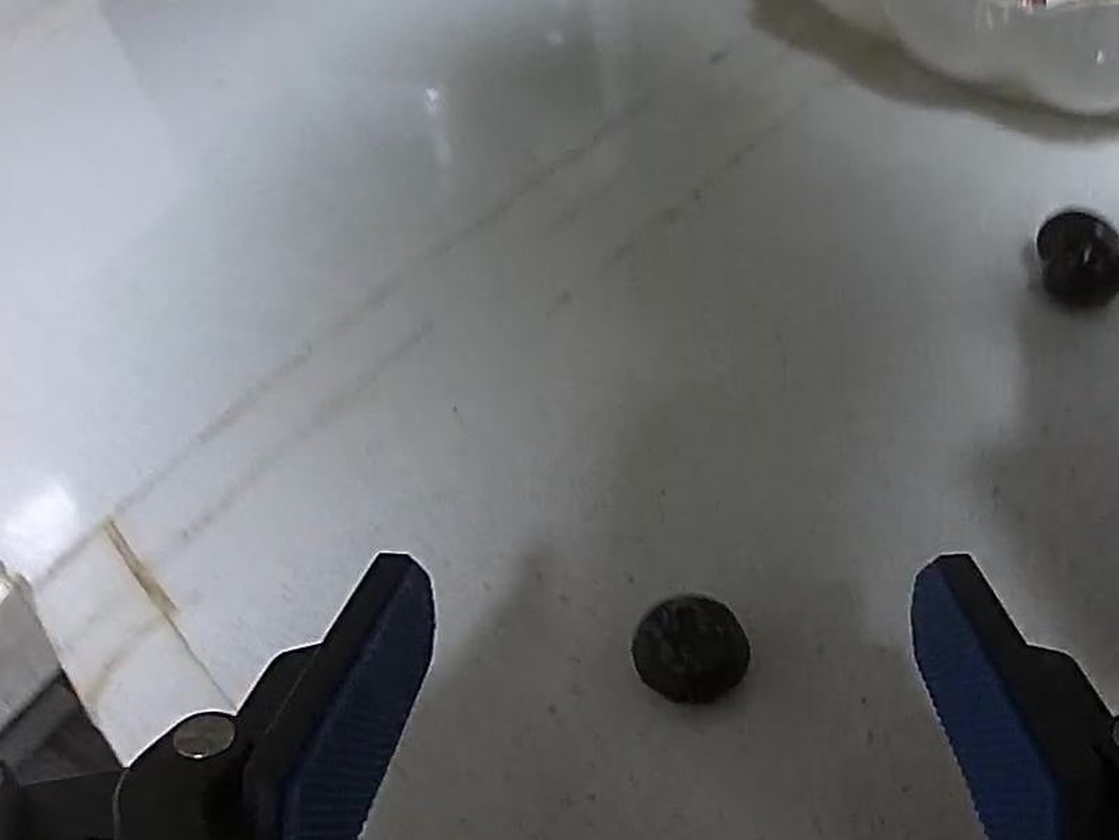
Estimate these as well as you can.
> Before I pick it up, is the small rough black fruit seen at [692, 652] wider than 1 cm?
Yes
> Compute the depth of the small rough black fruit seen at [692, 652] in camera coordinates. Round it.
16 cm
